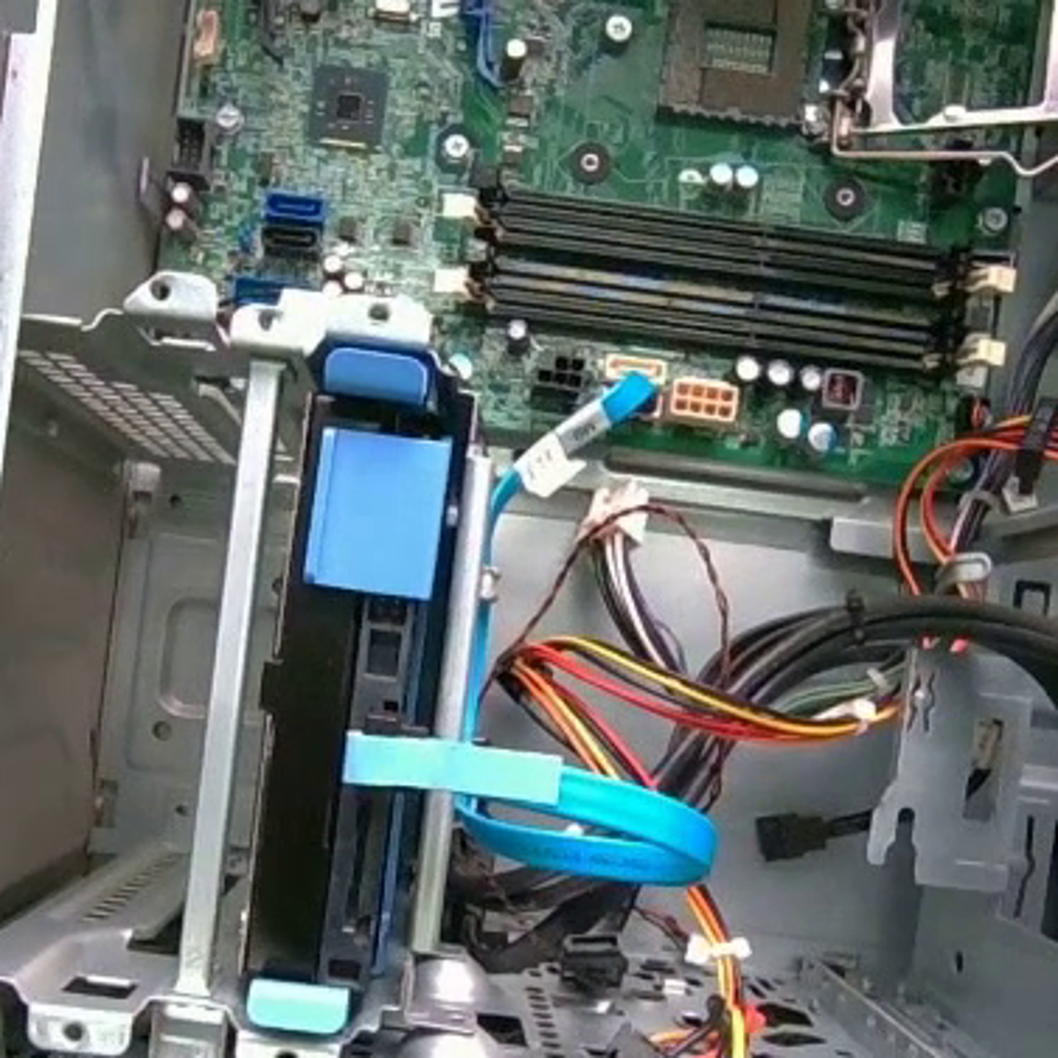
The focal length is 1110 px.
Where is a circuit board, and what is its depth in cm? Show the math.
Pixel: (380, 110)
Edges: (177, 177), (959, 252)
Size in pixels = √((959 − 177)² + (252 − 177)²) = 786 px
True size ≈ 22.4 cm
Distance from the camera = focal length × true size ÷ size in pixels = 1110 × 22.4 ÷ 786 = 31.6 cm
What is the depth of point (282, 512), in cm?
19.4
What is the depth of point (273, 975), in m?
0.188
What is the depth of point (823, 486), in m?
0.329
